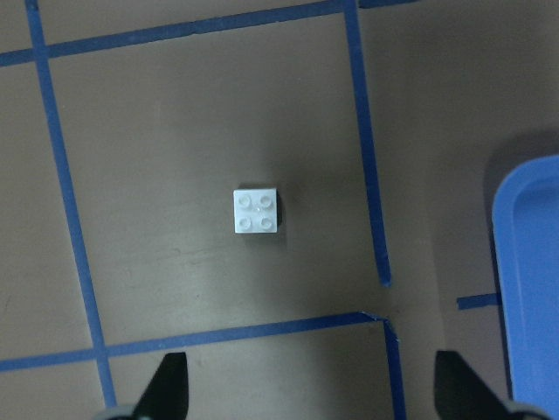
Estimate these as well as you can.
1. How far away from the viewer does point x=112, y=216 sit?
32.8 cm
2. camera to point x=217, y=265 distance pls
33.2 cm
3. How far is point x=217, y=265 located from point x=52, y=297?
14.1 cm
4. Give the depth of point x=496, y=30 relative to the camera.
30.4 cm
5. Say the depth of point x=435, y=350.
33.4 cm
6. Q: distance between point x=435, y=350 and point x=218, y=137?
24.7 cm
